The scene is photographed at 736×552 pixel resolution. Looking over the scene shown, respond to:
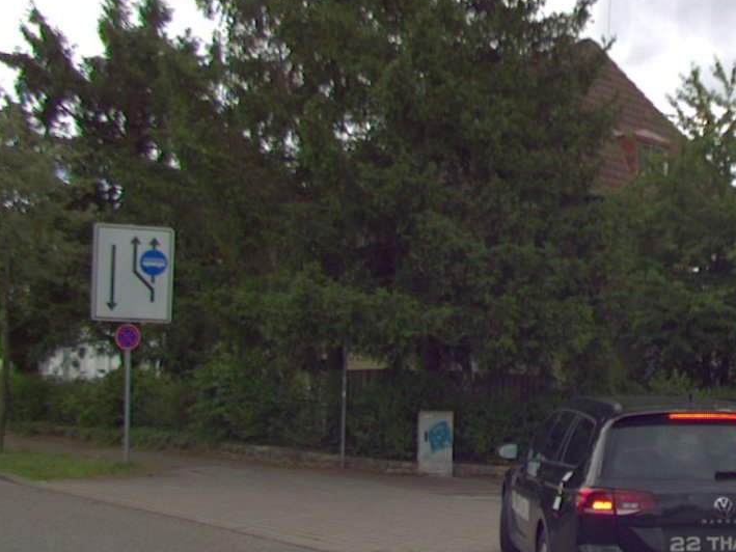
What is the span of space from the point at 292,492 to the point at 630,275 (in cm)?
758

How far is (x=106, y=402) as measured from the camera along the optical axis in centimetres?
2630

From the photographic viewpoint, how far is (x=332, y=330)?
19.2 meters

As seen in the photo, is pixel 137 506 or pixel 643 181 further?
pixel 643 181

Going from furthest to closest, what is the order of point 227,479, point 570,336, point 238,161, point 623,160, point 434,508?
1. point 623,160
2. point 238,161
3. point 570,336
4. point 227,479
5. point 434,508

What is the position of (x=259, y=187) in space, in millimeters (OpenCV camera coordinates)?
(-1947, -1581, 20321)

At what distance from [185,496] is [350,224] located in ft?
25.2

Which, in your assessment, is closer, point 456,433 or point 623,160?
point 456,433

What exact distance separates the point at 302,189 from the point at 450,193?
525 centimetres

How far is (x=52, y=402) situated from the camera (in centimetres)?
2975

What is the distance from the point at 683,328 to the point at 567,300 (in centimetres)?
611

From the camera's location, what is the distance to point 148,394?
25665 mm

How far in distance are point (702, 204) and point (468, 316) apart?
38.0 ft

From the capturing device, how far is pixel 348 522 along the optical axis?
11.6 metres

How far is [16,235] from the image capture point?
23.4 metres

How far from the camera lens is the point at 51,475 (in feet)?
58.0

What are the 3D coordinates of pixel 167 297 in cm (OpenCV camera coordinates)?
(-335, 38, 1898)

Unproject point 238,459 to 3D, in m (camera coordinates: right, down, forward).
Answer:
(-2.34, 3.30, 19.84)

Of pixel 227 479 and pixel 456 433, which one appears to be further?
pixel 456 433

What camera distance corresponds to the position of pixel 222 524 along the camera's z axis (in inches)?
449

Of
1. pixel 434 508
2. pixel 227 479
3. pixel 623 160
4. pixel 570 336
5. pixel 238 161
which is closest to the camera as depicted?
pixel 434 508

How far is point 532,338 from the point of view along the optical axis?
17375mm

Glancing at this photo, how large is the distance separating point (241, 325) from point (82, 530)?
9896 millimetres
